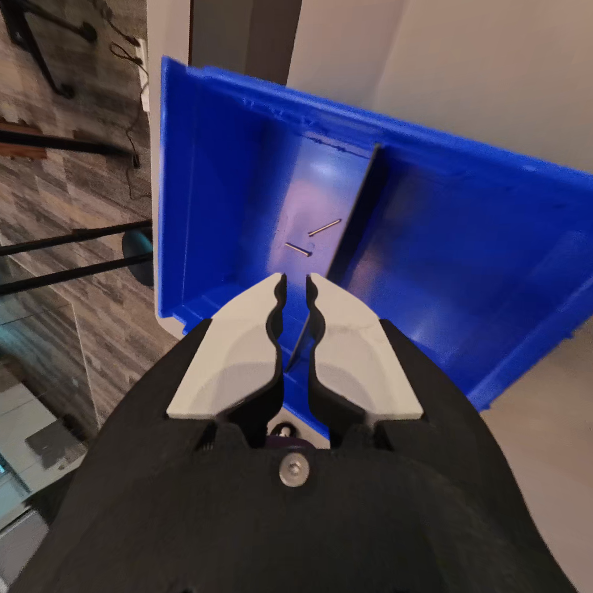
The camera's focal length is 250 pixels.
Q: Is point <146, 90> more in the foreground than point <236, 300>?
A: no
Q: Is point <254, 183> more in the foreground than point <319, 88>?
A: no
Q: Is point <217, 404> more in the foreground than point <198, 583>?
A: no
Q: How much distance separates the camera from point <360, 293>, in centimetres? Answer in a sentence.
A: The camera is separated from point <360, 293> by 25.6 cm.
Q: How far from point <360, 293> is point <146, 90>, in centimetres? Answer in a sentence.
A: The actual distance between point <146, 90> and point <360, 293> is close to 159.2 cm.
